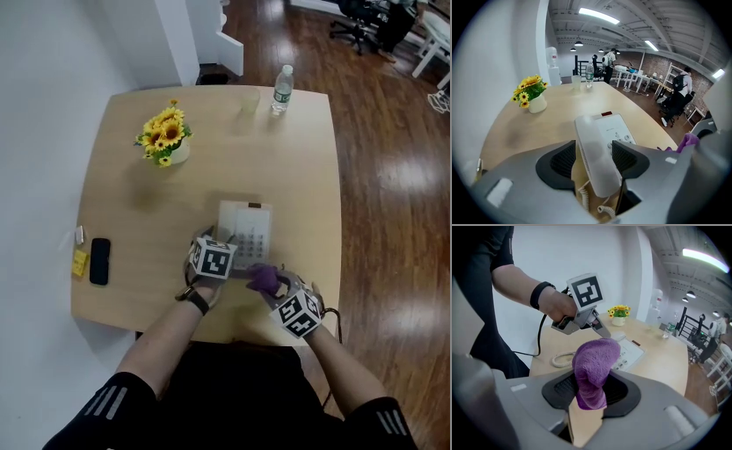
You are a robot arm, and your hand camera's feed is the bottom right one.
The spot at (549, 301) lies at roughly 12 cm from the camera.
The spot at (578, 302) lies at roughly 12 cm from the camera.
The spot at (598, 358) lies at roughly 8 cm from the camera.
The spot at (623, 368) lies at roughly 18 cm from the camera.
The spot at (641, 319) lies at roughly 114 cm from the camera.
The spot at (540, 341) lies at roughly 38 cm from the camera.
